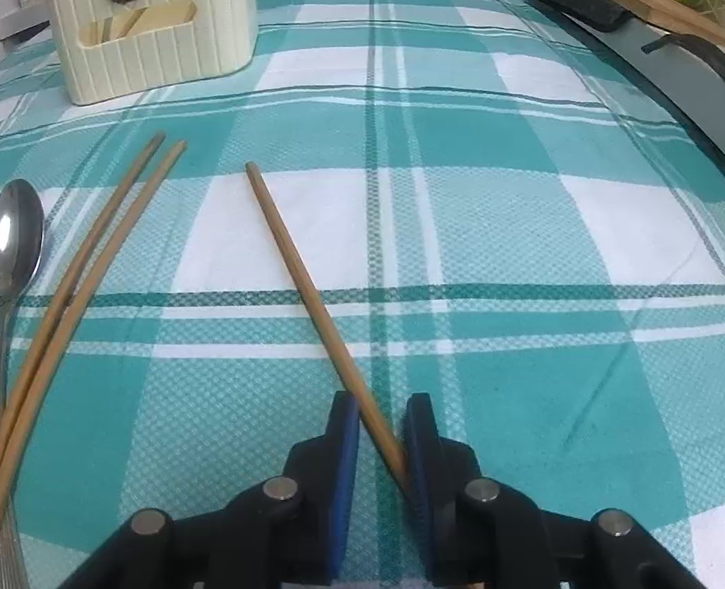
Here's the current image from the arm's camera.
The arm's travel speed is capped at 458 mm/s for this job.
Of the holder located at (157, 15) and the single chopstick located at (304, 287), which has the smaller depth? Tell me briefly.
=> The single chopstick, it seems.
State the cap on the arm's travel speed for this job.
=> 458 mm/s
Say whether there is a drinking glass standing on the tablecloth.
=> No, there is no drinking glass in view on the tablecloth.
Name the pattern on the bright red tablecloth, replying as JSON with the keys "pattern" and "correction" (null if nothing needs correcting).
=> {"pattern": "plaid", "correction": "The tablecloth is teal and white, not bright red."}
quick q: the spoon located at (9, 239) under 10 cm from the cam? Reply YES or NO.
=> NO
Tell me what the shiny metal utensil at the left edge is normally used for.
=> It is normally used for scooping up, stirring and eating food.
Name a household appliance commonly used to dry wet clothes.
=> A tumble dryer
